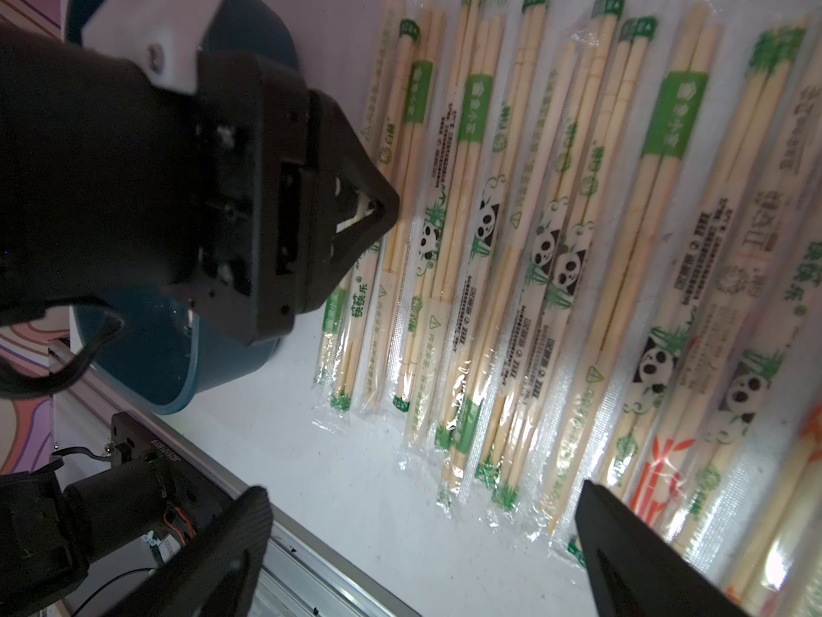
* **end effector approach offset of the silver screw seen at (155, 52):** 2.0 inches
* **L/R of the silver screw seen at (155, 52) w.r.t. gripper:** left
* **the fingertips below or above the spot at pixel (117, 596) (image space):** above
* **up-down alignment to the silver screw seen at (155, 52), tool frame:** 4.1 inches up
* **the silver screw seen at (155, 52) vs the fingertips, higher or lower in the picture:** higher
